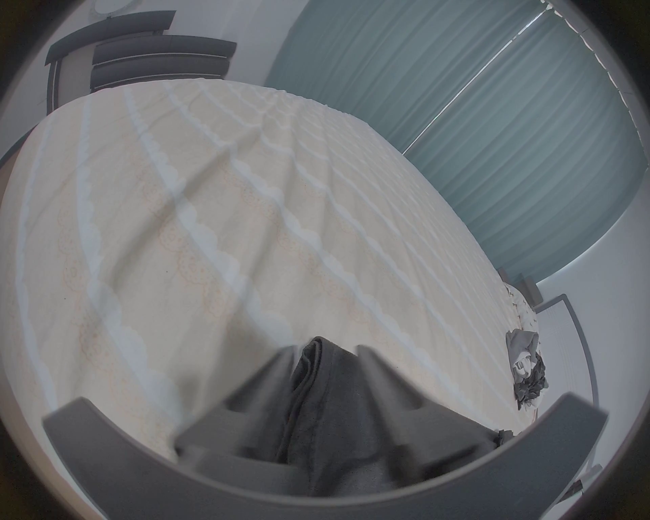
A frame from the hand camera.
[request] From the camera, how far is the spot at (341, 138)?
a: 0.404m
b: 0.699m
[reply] a
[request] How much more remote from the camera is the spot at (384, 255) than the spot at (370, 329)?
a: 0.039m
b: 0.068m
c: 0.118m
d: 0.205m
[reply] b
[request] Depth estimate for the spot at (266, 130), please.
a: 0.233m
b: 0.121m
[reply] a
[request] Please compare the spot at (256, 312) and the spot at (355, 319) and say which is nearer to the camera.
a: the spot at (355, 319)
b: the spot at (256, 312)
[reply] b
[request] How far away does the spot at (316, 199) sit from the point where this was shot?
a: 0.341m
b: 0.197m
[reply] b
